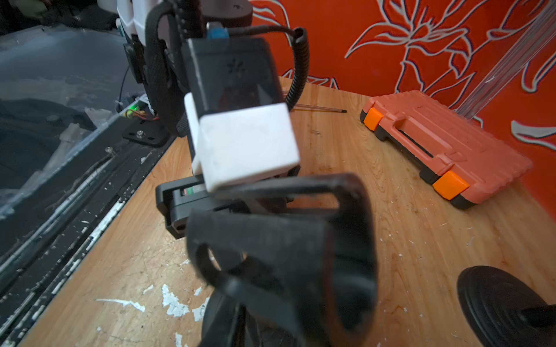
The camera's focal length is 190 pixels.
Input: how much further forward from the fingertips to the orange tool case at column 436, row 150
(Unit: centimetres) No need to be exact. Don't use digits.
Output: twenty-nine centimetres
Input: how much left or right till im lined up with the orange tool case at column 436, row 150
(Unit: centimetres) No need to be exact. Don't use digits.
Output: right by thirty-one centimetres
